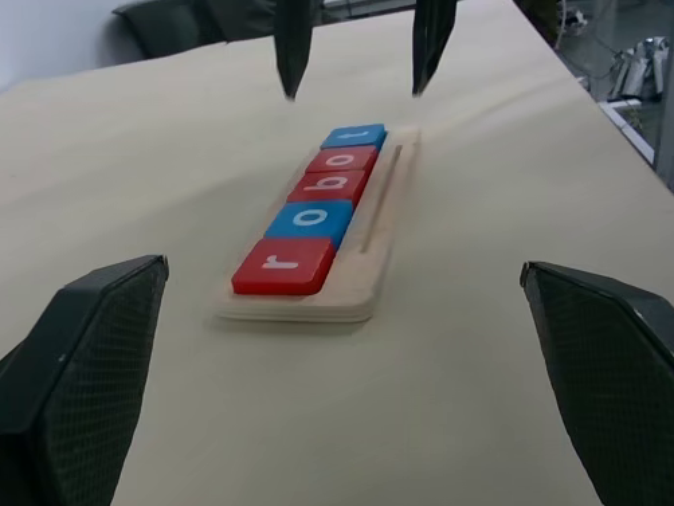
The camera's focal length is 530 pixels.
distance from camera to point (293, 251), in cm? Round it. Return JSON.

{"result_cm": 20}

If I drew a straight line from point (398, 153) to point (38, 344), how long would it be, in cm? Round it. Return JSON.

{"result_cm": 24}

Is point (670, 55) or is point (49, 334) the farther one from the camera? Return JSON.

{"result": "point (670, 55)"}

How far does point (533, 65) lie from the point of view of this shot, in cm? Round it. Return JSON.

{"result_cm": 40}

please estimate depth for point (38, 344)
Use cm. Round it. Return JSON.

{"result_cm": 6}

